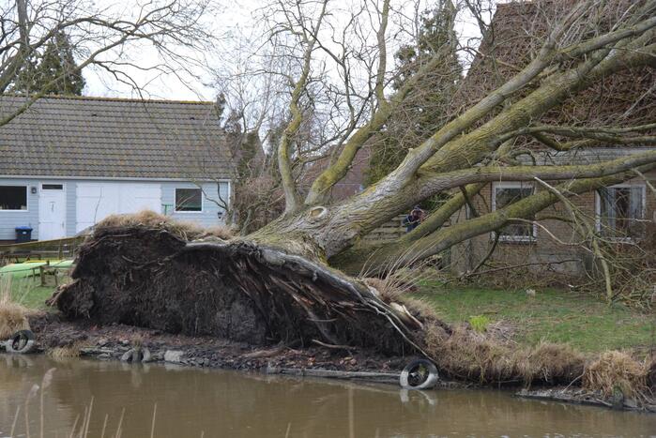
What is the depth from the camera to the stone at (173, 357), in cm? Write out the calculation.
Edge pixels: (163, 356), (183, 356)
True size parallel to the image plane ≈ 28.8 cm
Size in the image = 183 - 163 = 20 px
Focal length ≈ 800 px
Distance from the camera = focal length × true size / size in the image = 800 × 28.8 / 20 = 1152.0 cm
